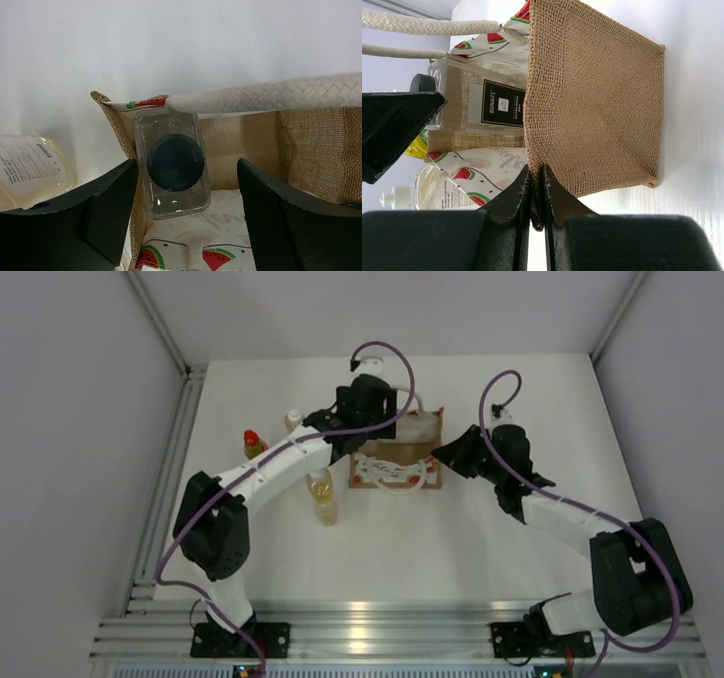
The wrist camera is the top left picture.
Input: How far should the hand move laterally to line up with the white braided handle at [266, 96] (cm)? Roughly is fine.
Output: Roughly 3 cm to the right.
